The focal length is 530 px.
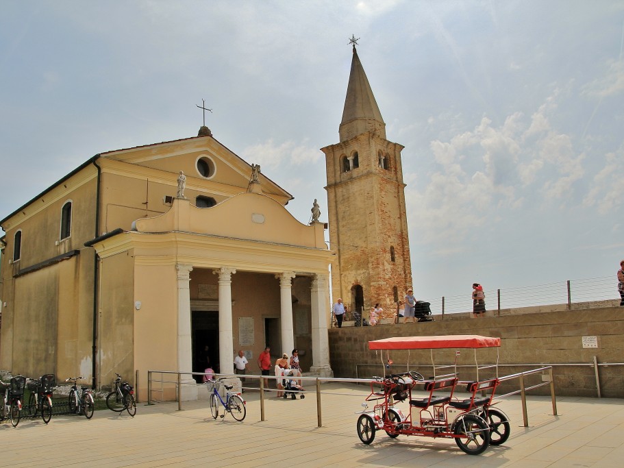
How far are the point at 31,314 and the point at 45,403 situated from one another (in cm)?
1210

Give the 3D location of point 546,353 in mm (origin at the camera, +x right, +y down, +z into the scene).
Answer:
(6453, 3293, 14549)

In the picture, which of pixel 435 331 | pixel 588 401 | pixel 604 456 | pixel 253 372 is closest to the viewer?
pixel 604 456

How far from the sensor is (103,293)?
1769cm

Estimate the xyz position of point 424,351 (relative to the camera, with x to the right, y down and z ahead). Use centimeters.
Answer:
(379, 398, 1782)

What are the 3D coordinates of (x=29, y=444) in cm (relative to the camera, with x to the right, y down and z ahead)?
(-518, 385, 960)

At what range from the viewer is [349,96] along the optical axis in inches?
1545

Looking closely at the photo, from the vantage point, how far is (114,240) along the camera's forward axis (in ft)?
56.3

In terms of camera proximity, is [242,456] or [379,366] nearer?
[242,456]

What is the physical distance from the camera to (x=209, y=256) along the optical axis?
1754cm

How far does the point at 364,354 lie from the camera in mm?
20054

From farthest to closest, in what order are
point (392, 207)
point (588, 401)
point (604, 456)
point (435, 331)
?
point (392, 207)
point (435, 331)
point (588, 401)
point (604, 456)

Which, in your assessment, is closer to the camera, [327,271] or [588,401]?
[588,401]

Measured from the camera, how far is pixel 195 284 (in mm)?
19921

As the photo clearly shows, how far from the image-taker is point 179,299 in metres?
16.5

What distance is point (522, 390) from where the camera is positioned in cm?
964

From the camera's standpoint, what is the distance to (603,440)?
834 centimetres

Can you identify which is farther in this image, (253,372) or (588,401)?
(253,372)

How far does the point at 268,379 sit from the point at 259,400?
4175 mm

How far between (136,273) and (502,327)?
36.7 feet

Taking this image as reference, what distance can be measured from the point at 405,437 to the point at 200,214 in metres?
10.8

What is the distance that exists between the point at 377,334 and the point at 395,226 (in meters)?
18.2

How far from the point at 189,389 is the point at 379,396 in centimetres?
759
